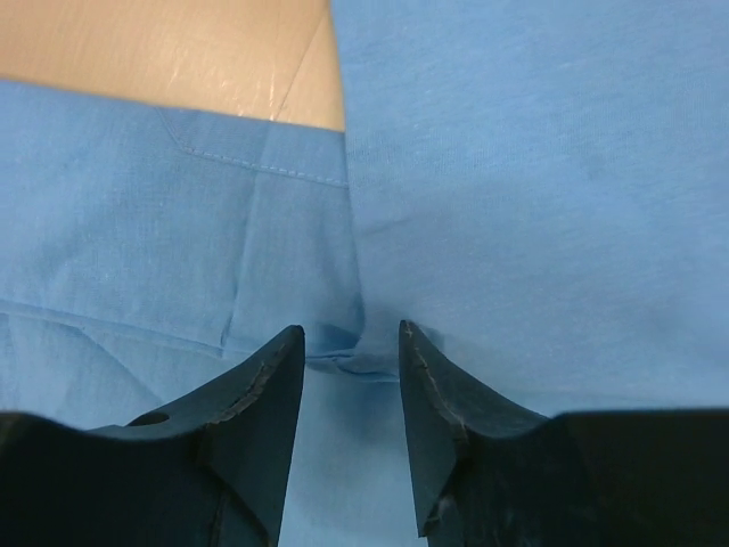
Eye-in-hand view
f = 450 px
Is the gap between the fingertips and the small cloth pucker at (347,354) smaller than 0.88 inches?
Yes

